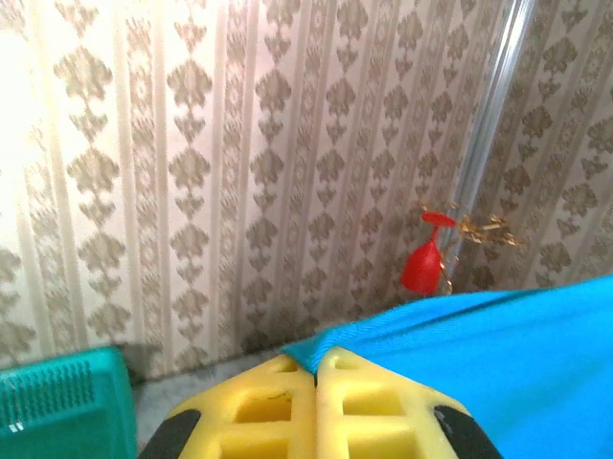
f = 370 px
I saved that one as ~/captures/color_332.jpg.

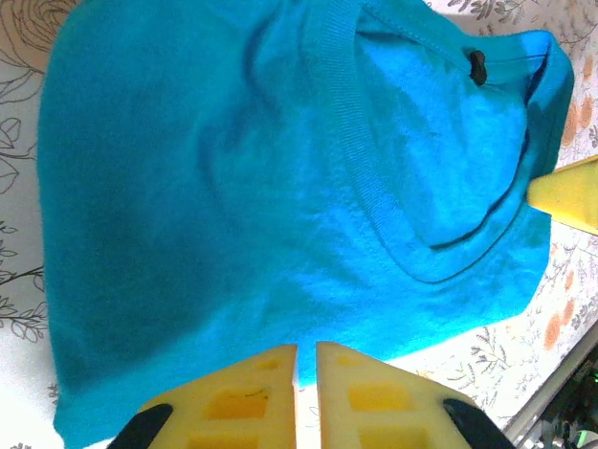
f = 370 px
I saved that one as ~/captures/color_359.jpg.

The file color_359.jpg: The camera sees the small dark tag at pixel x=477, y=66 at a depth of 166 mm.
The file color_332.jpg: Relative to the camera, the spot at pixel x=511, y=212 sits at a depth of 897 mm.
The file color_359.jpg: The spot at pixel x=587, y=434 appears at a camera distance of 417 mm.
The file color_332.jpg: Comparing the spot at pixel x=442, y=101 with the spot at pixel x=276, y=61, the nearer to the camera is the spot at pixel x=276, y=61.
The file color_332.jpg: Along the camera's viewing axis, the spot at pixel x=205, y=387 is 739 mm out.
